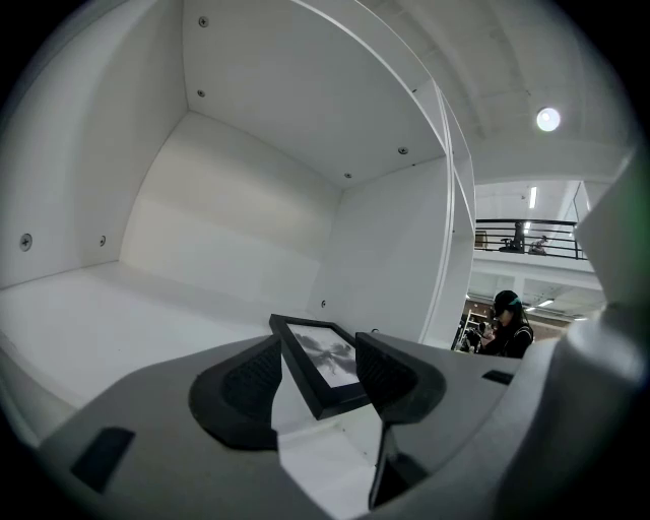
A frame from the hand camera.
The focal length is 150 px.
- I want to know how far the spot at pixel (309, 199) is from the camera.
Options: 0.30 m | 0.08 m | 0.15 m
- 0.30 m
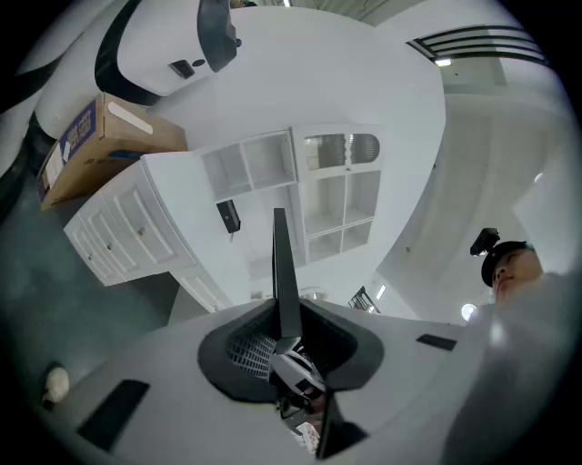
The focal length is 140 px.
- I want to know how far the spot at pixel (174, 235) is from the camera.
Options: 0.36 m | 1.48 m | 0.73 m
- 0.36 m
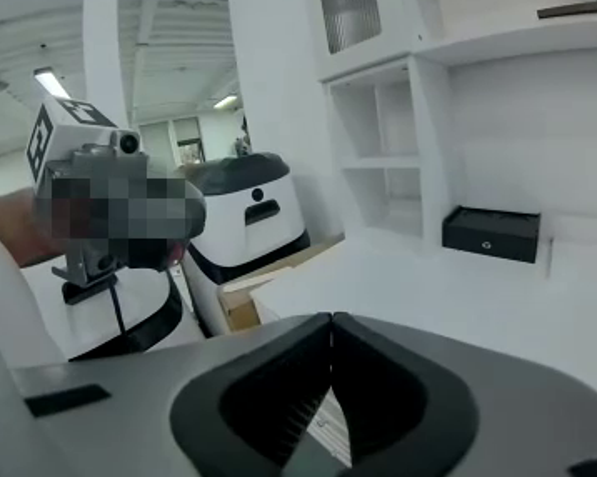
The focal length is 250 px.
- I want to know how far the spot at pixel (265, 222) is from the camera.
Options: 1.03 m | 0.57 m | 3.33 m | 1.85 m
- 1.03 m
